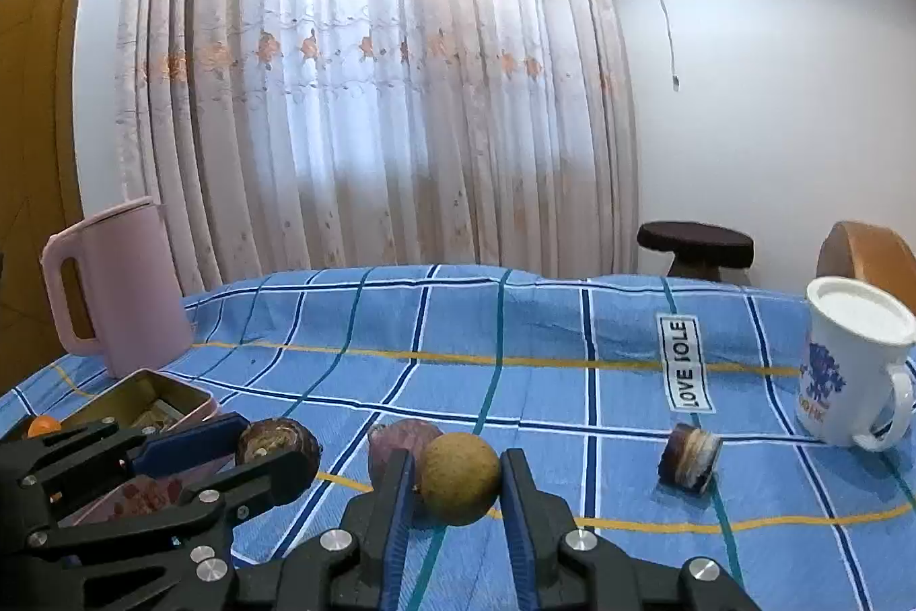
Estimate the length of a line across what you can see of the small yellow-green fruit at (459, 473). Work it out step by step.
Real size ≈ 2.6 cm
Edges: (459, 432), (459, 525)
Apparent size = 525 - 432 = 93 px
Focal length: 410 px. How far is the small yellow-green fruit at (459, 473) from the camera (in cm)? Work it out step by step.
Distance = focal length · real size / apparent size = 410 · 2.6 / 93 = 11.5 cm
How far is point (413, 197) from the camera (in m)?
1.339
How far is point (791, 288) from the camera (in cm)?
173.0
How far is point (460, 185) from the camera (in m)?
1.363
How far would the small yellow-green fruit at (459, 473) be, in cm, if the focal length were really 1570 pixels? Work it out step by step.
Distance = focal length · real size / apparent size = 1570 · 2.6 / 93 = 43.9 cm
